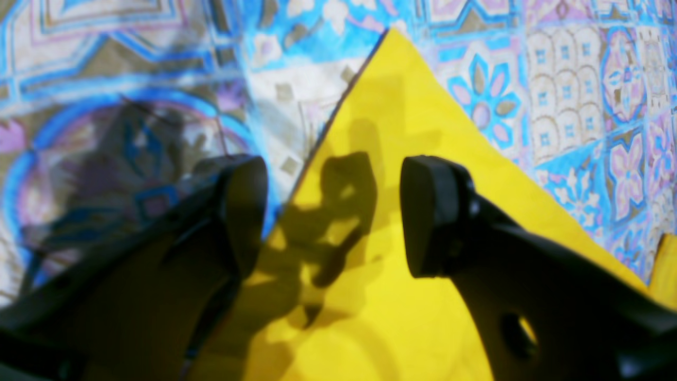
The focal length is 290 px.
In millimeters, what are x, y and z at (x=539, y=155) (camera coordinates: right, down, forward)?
(132, -26, 194)

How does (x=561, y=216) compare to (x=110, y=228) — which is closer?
(x=110, y=228)

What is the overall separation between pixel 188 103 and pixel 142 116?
1.6cm

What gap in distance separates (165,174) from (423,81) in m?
0.13

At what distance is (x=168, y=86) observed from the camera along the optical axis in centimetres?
10.4

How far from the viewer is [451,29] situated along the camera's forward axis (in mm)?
158

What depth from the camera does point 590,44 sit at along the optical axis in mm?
214

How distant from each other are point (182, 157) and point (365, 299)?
10.4 cm

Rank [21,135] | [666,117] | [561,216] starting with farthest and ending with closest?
[666,117], [561,216], [21,135]

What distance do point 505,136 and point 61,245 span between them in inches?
8.65

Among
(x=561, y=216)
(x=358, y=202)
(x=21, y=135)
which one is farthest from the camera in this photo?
(x=561, y=216)

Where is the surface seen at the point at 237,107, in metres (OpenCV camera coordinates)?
(-0.042, -0.034, 0.114)

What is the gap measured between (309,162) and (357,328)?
8.4 centimetres

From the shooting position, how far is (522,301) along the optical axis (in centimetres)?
6.3

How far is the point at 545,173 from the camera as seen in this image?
0.20 m

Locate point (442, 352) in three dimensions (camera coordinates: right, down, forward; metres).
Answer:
(0.056, 0.090, 0.162)

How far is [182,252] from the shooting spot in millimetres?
69

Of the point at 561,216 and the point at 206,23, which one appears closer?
the point at 206,23

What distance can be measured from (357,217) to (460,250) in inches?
2.53

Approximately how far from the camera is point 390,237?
0.484ft

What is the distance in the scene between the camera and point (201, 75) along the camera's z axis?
0.355 ft

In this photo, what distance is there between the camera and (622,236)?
25.4cm

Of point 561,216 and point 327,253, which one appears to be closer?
point 327,253
